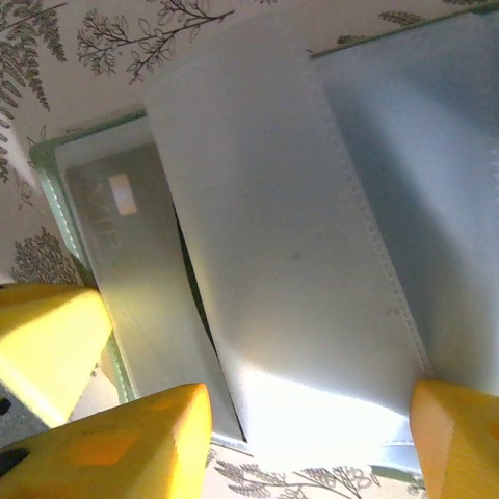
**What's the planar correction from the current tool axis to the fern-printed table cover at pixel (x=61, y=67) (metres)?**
left 0.080m and up 0.070m

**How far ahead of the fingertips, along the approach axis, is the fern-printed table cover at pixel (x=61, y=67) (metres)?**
around 0.073m

